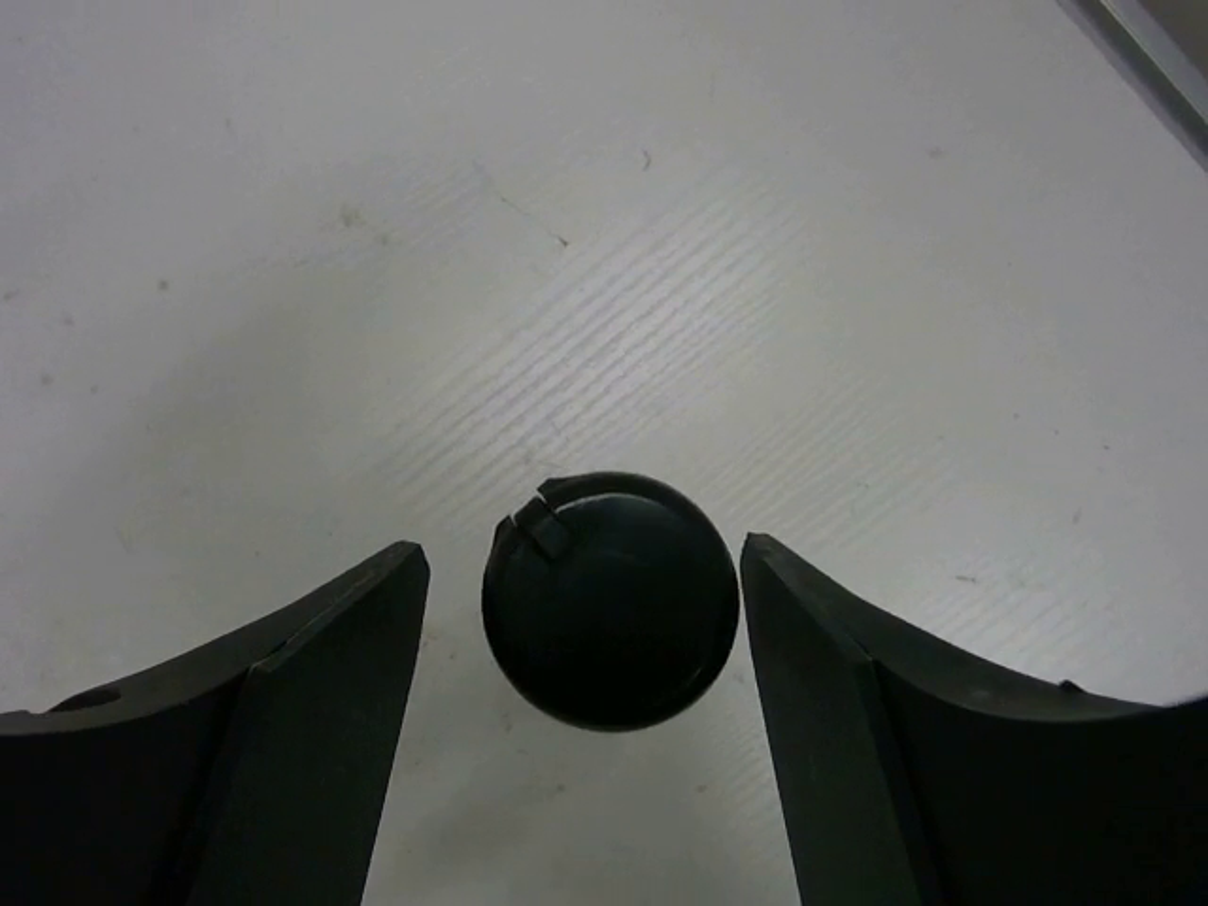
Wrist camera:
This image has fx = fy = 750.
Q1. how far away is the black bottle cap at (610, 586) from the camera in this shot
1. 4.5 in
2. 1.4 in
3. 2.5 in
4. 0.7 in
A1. 1

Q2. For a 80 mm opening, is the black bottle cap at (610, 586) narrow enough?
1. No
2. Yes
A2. 2

